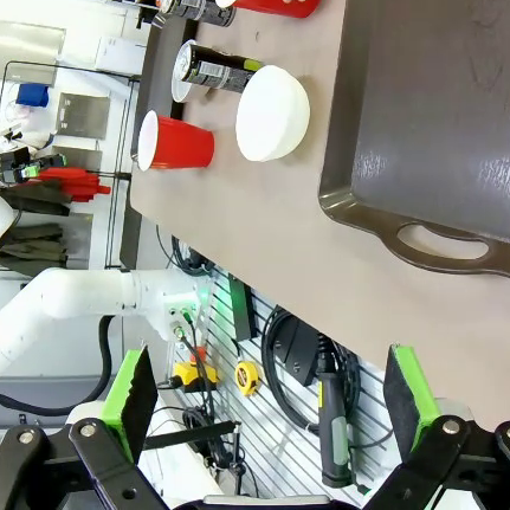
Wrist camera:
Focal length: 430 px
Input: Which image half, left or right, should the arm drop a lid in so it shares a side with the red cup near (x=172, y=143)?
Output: left
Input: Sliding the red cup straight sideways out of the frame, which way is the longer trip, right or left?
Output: right
